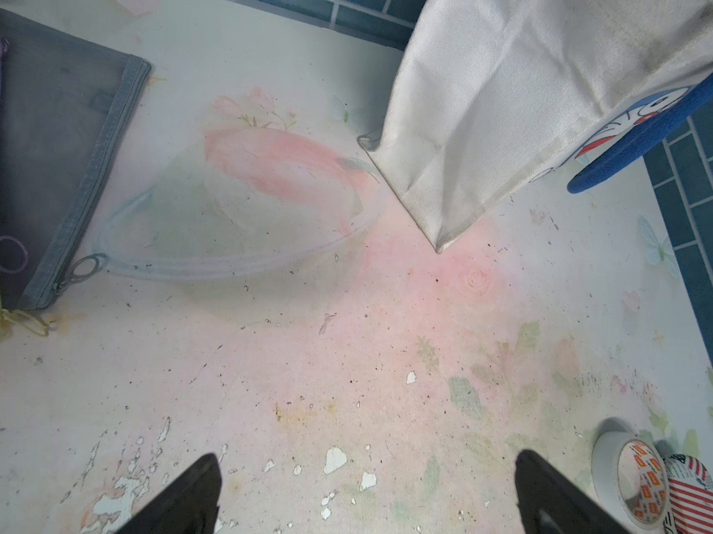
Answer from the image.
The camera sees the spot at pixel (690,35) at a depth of sixteen centimetres.
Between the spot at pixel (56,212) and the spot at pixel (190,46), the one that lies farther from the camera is the spot at pixel (190,46).
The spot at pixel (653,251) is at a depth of forty-nine centimetres.
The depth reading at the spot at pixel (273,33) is thirty-seven centimetres.
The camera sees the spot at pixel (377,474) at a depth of twenty-six centimetres.
